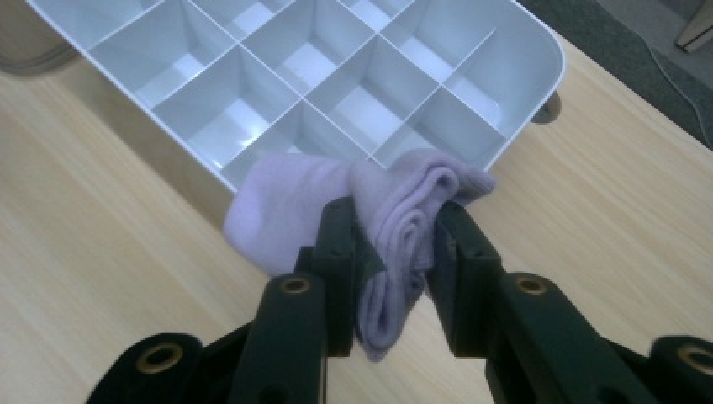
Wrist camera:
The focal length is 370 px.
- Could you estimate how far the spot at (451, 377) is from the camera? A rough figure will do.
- Looking through the camera, the spot at (451, 377) is about 10 inches away.
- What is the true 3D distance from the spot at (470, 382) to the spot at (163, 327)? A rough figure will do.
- Measured in 3D, the distance from the spot at (470, 382) to the spot at (163, 327) is 9 inches.
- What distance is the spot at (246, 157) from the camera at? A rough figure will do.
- The spot at (246, 157) sits 10 inches from the camera.
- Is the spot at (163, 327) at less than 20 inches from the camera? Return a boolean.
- true
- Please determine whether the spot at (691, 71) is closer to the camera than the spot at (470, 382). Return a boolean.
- false
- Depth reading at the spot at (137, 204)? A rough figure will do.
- From where the picture was taken, the spot at (137, 204) is about 11 inches away.
